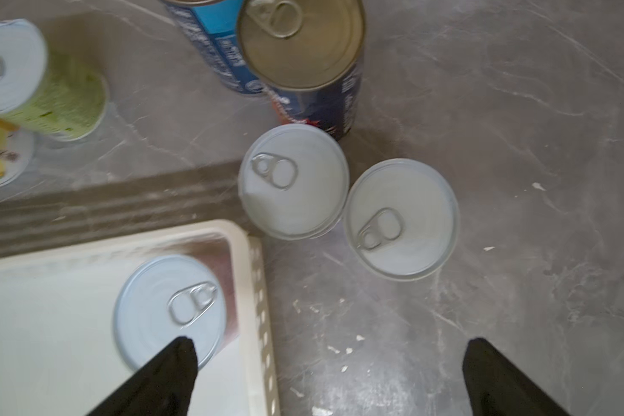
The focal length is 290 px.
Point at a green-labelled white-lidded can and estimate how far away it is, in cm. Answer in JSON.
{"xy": [13, 80], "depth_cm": 21.9}
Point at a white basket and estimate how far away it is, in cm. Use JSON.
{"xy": [16, 362], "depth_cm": 24.5}
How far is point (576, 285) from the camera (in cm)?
23.9
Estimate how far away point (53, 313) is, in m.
0.250
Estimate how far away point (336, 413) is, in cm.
23.2
